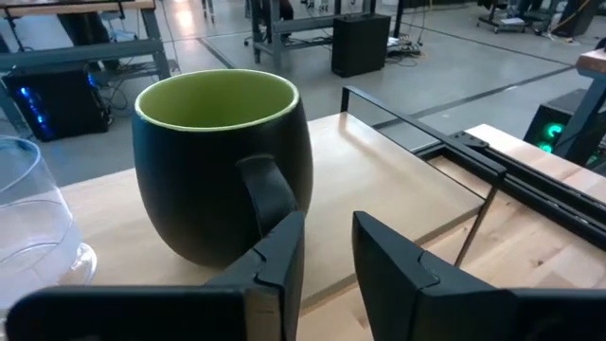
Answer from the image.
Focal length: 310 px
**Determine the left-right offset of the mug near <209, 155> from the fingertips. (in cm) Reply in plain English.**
Compared with the fingertips, the mug near <209, 155> sits off to the side by 5.4 cm left.

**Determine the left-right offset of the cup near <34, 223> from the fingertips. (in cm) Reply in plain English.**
Compared with the fingertips, the cup near <34, 223> sits off to the side by 14.9 cm left.

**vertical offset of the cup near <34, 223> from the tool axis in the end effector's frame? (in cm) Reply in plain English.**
The up/down move of the end effector in its own frame that lines it up with the cup near <34, 223> is 2.2 cm down.

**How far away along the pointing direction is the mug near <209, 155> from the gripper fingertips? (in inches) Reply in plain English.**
The fingertips would draw even with the mug near <209, 155> after a forward move of 1.5 in.

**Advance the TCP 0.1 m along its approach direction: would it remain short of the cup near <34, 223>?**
Nope

